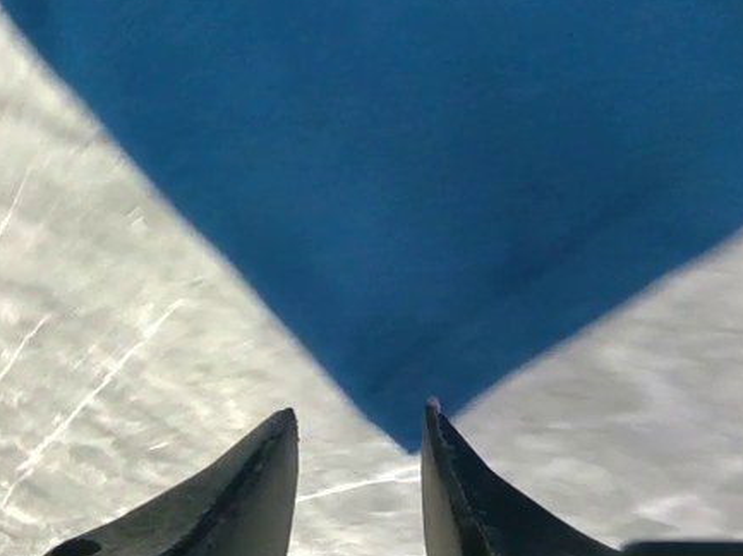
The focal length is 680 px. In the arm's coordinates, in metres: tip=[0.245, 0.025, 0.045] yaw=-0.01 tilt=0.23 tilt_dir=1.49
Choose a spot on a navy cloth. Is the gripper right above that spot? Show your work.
Navy cloth: pixel (448, 141)
Where the gripper would land: (360, 328)
Offset right in the image ~ 0.020 m
Offset up in the image ~ 0.051 m
Image right, in the arm's axes = (cos(yaw), sin(yaw)) = (cos(-0.01), sin(-0.01)) = (1.000, -0.010)
Image up, in the arm's axes = (-sin(yaw), cos(yaw)) = (0.010, 1.000)
Move = offset right * image right + offset up * image up = 0.020 * (1.000, -0.010) + 0.051 * (0.010, 1.000) = (0.021, 0.051) m
Goal = tip + move = (0.245, 0.025) + (0.021, 0.051) = (0.266, 0.076) m
Distance to move = sqrt(0.021**2 + 0.051**2) = 0.055 m
Lined up (within 0.02 m)? 0.055 >= 0.02, so no
